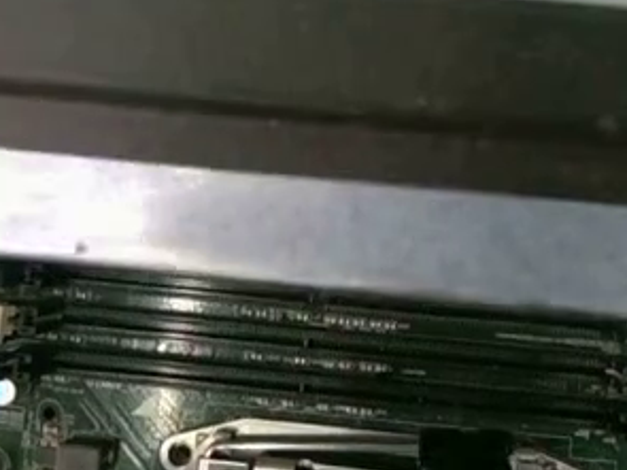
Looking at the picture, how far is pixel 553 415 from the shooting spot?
194 millimetres

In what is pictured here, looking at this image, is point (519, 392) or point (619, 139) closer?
point (619, 139)

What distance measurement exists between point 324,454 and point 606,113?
162 millimetres

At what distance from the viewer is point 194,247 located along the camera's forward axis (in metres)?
0.053

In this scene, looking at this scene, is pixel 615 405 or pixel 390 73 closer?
pixel 390 73

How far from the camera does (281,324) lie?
7.95 inches

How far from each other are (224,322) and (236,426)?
24mm

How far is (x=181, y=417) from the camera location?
20.6 cm

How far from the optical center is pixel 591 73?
48mm

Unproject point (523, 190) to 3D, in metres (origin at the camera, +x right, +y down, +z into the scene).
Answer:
(0.013, -0.003, 0.050)

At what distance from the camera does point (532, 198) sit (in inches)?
1.96

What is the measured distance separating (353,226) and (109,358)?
16.6cm

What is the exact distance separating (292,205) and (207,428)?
0.531ft

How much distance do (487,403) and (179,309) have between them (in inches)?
2.95

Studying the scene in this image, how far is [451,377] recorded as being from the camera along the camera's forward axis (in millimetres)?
197

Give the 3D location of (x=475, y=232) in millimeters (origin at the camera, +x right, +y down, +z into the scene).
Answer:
(10, 0, 50)

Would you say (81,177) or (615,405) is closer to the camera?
(81,177)

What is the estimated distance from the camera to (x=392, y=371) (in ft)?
0.653

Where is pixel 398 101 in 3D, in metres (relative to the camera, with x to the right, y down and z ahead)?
(0.005, -0.008, 0.050)

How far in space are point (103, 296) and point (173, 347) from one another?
0.067 feet

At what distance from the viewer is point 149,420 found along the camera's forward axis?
20.7cm
